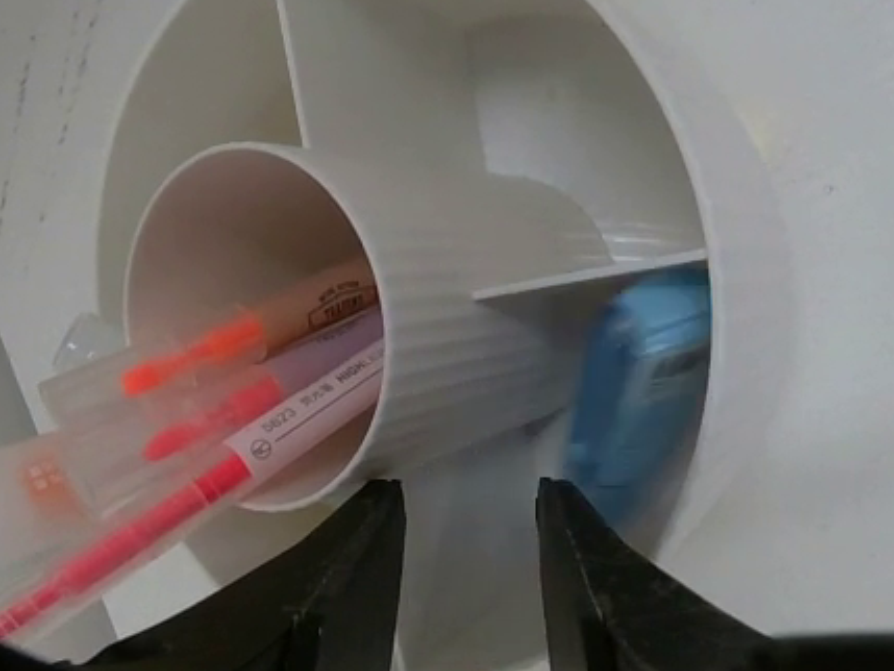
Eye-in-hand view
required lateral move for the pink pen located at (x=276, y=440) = left
